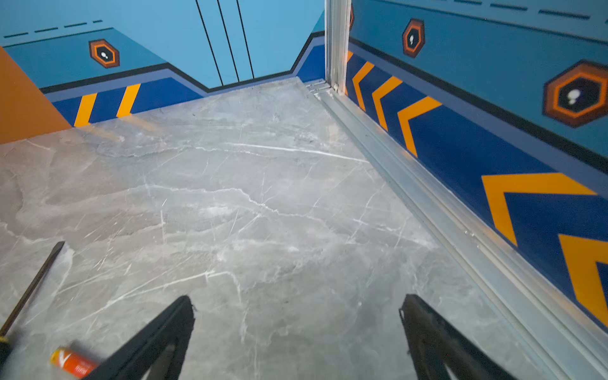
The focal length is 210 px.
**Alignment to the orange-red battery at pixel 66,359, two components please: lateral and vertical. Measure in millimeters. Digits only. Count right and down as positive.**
-182, 106

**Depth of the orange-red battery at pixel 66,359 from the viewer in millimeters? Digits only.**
170

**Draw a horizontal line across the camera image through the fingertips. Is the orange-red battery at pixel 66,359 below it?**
yes

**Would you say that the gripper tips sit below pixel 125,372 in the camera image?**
no

